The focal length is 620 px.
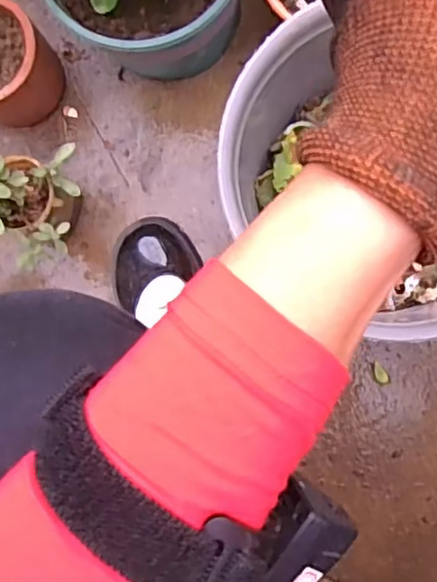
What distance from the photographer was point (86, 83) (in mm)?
755

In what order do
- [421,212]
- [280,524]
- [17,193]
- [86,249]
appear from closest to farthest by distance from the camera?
[421,212] → [280,524] → [17,193] → [86,249]

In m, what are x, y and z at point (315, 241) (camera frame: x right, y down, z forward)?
(0.026, -0.013, 0.163)

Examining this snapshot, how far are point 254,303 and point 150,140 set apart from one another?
23.89 inches

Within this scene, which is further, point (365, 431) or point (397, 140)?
point (365, 431)

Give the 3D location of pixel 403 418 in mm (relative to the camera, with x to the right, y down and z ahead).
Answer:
(207, 143, 689)

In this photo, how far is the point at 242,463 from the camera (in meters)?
0.17

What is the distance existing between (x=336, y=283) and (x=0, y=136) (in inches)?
27.60

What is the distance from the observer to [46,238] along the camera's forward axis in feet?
2.10

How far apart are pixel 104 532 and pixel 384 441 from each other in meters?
0.58

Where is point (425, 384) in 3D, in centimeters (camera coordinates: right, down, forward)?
(23.1, 10.4, 68.5)

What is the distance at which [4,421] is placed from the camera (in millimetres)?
222

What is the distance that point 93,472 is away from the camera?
169 mm

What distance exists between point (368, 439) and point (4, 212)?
18.28 inches

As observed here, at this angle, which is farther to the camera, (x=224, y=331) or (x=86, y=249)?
(x=86, y=249)

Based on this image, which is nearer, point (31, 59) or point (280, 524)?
point (280, 524)

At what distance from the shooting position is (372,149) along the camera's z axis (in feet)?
0.51

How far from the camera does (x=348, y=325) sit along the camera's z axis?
175 millimetres

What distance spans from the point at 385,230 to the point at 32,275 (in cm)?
63.2

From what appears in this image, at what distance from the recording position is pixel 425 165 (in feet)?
0.51

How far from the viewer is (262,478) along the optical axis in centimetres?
17.8

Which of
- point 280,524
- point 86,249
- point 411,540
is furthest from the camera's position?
point 86,249

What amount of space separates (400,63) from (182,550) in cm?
14.3
